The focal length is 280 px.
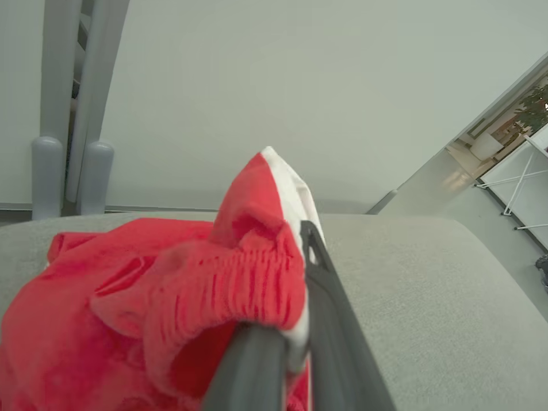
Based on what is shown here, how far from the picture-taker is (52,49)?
37.8cm

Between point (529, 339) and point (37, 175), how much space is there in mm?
943

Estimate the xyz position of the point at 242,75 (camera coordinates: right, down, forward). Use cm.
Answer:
(-5.1, -21.7, 48.6)

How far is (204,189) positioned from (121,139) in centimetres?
21.2

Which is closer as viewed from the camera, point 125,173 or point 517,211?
point 125,173

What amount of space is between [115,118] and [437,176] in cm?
257.7

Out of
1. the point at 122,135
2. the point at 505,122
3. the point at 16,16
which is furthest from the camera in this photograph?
the point at 505,122

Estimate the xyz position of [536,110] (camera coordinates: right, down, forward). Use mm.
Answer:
(2717, -992, 2755)

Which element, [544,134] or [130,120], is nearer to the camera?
[130,120]

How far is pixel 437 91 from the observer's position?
677 millimetres

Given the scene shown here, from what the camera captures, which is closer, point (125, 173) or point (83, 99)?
point (83, 99)

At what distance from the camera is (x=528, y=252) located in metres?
2.246

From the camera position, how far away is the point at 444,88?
67.6 centimetres

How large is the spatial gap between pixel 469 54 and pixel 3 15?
81.0 centimetres

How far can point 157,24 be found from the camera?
0.392 meters

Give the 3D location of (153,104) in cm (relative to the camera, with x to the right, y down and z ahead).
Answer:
(-19.6, -16.4, 48.0)

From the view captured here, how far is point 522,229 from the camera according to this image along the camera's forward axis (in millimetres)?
2572

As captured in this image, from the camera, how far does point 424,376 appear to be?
0.956ft

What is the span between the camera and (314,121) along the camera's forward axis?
61.8 centimetres

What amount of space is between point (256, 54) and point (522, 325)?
2.341ft

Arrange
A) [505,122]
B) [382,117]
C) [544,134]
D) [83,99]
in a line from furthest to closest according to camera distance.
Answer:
[505,122] > [544,134] > [382,117] > [83,99]

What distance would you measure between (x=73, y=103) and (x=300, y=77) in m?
0.366

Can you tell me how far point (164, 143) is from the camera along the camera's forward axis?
1.785ft
